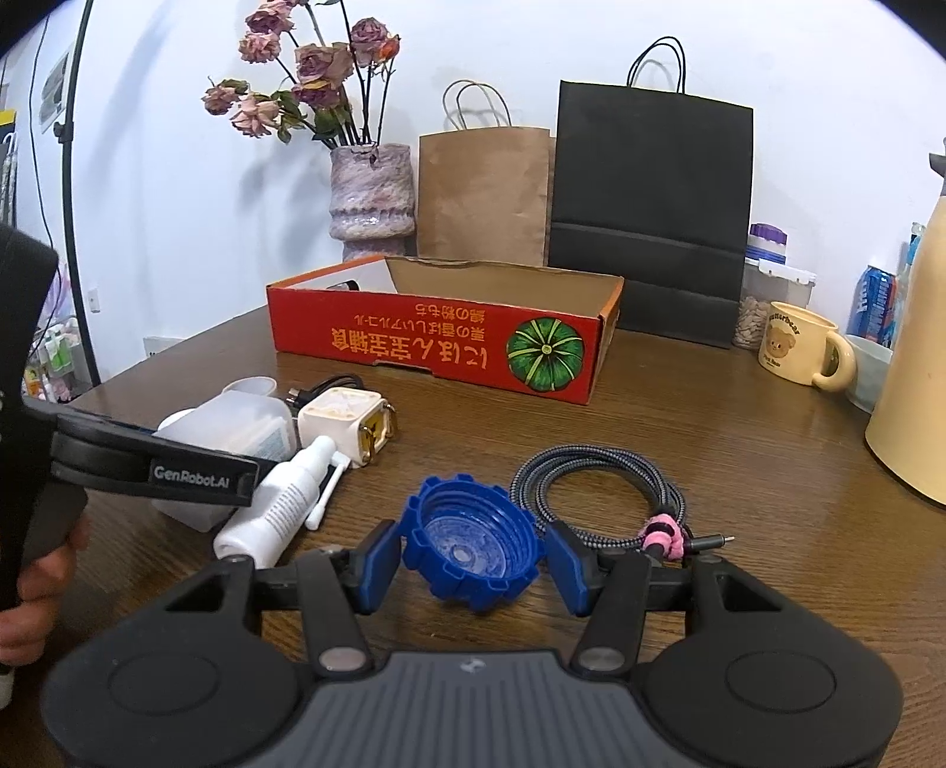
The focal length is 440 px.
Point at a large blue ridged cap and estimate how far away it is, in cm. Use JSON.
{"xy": [471, 542], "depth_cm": 14.7}
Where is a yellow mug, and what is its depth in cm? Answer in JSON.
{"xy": [799, 339], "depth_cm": 39.6}
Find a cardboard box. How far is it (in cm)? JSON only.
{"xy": [507, 326], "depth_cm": 32.9}
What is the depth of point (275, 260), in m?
0.808
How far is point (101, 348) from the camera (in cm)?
120.1
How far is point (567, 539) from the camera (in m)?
0.118
